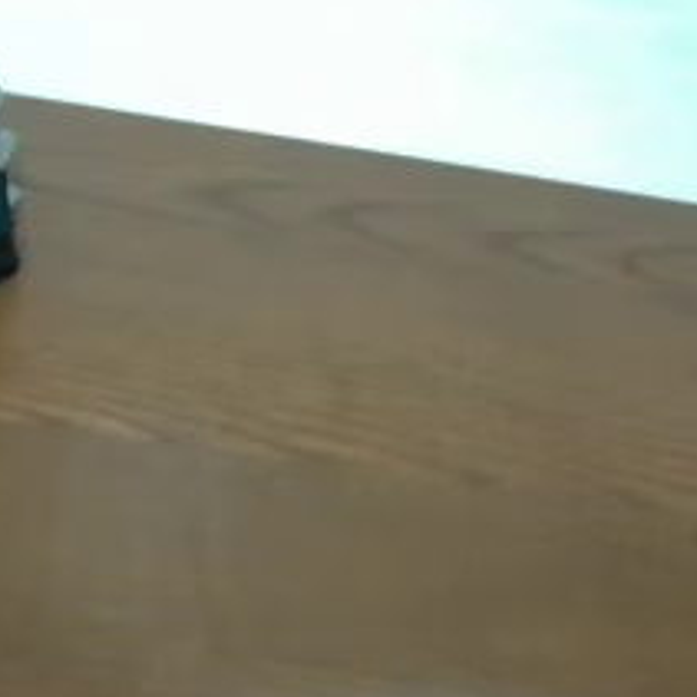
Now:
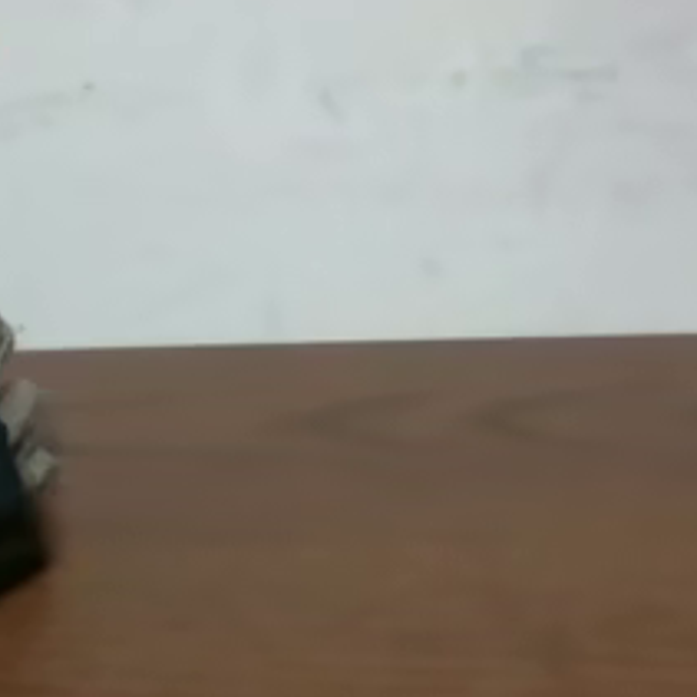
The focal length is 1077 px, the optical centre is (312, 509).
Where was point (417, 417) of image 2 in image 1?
[287, 204]
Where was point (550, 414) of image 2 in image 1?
[380, 218]
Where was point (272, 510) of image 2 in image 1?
[176, 257]
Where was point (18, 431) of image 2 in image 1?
[4, 171]
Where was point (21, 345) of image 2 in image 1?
out of view
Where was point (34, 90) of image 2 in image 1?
out of view
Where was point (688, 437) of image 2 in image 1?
[468, 252]
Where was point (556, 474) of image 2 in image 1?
[372, 263]
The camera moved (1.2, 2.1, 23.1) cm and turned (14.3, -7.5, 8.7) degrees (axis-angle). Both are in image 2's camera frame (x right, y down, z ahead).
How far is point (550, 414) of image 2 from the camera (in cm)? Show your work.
Same point in image 1: (380, 218)
Lens distortion: small
Without the rotation = (380, 218) rotated by (-14.3, 7.5, -8.7) degrees = (495, 473)
Parallax in y = 473 - 414 = 59 px
Pixels from centre = 473 - 509 = -36 px
Depth = (focal length * move down - pixels from centre * move ahead) / parallax = (1077 * 2.1 - (-36) * 23.1) / 59 = (2261.7 - (-831.6)) / 59 = 3093.3 / 59 = 52.4 cm
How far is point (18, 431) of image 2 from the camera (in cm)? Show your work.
Same point in image 1: (4, 171)
Lens distortion: small
Without the rotation = (4, 171) rotated by (-14.3, 7.5, -8.7) degrees = (137, 491)
Parallax in x = 137 - 18 = 119 px
Pixels from centre = 137 - 312 = -175 px
Depth = (focal length * move right - pixels from centre * move ahead) / parallax = (1077 * 1.2 - (-175) * 23.1) / 119 = (1292.4 - (-4042.5)) / 119 = 5334.9 / 119 = 44.8 cm
